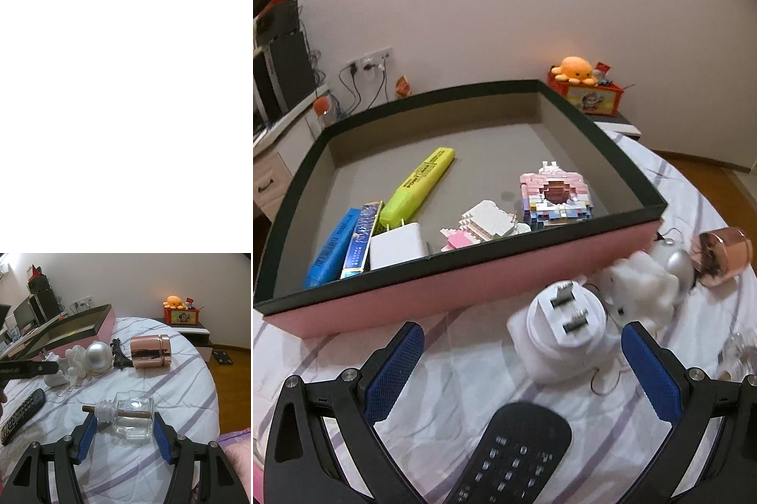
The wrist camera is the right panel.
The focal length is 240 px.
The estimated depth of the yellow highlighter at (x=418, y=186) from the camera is 19 cm.
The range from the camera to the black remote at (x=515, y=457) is 9 cm.
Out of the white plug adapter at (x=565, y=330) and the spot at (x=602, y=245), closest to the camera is the white plug adapter at (x=565, y=330).
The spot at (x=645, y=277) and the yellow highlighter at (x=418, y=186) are 18 cm apart.
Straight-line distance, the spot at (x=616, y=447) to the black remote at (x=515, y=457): 6 cm.
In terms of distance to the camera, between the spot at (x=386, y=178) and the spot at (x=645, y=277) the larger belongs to the spot at (x=386, y=178).
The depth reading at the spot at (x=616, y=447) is 9 cm.
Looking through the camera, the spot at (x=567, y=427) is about 10 cm away.
